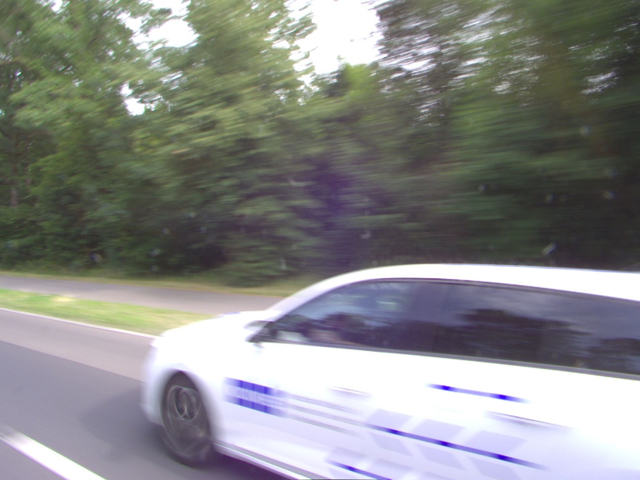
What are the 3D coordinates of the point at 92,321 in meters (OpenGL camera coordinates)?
(-5.09, -1.76, -8.96)

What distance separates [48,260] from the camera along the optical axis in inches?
1088

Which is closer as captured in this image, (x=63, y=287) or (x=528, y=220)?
(x=528, y=220)

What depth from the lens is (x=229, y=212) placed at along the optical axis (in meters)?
16.1

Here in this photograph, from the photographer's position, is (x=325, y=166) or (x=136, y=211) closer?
(x=136, y=211)

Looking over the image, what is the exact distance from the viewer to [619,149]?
8953mm

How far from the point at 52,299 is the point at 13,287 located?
6.05 m

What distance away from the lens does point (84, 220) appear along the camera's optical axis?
25.3 metres

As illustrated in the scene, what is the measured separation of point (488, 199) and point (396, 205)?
3803mm

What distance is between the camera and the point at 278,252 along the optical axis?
14.7m

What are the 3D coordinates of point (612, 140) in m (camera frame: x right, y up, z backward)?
(6.75, 2.20, -8.85)

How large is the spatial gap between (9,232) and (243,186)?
1111 inches

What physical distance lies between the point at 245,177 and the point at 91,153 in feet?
43.9

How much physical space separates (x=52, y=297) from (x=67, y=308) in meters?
2.62

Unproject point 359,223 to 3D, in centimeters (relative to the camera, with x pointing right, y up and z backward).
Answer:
(125, 48, -1220)

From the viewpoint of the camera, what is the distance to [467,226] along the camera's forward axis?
13354 millimetres

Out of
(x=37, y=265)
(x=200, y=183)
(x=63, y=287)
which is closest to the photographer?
(x=200, y=183)

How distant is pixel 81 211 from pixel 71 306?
17.5 m

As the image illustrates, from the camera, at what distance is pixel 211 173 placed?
13484mm

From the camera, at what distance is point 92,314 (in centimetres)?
969

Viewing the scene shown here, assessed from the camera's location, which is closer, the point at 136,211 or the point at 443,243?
the point at 443,243

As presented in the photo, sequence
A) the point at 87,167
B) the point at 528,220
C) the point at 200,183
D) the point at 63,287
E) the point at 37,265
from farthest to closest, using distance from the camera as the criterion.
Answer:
the point at 37,265, the point at 87,167, the point at 63,287, the point at 200,183, the point at 528,220

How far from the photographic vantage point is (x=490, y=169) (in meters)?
10.3
